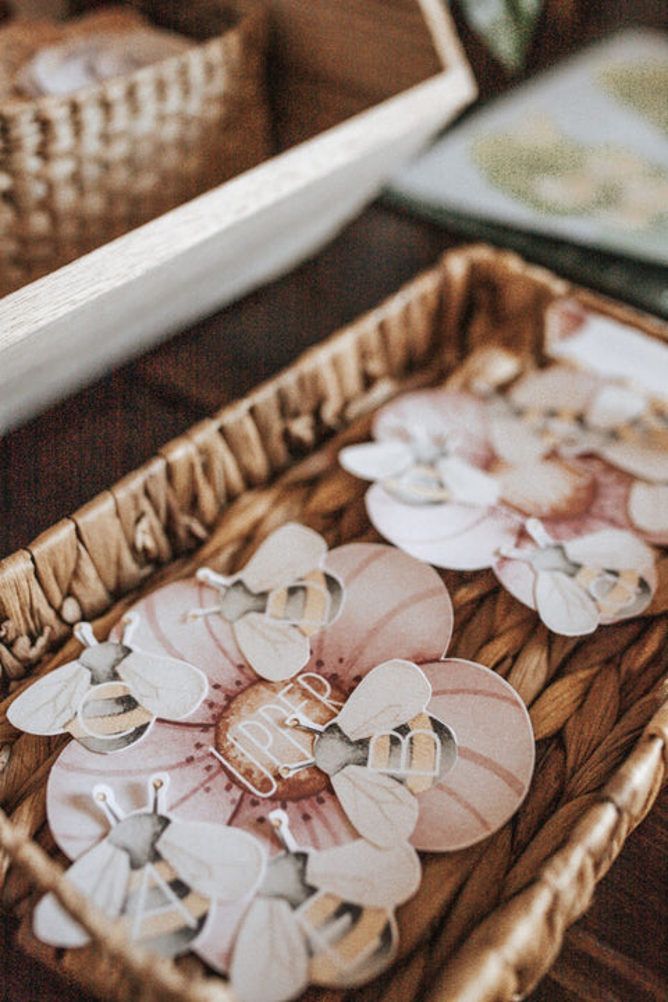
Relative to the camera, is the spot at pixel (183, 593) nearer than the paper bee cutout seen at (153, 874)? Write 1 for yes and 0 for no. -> 0
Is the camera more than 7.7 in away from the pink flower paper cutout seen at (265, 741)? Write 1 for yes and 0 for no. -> 1
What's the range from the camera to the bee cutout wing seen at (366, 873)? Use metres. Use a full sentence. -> Measured from the camera, the bee cutout wing seen at (366, 873) is 0.340 m away.
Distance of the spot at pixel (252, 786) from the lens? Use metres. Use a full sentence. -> The z-distance from the camera to the spot at pixel (252, 786) is 0.357 m.
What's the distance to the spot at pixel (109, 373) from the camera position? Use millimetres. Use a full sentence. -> The distance from the camera to the spot at pixel (109, 373) is 480 mm.
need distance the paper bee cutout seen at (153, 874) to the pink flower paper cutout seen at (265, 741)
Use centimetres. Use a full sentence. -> The pink flower paper cutout seen at (265, 741) lies at a distance from the paper bee cutout seen at (153, 874) of about 4.7 cm.
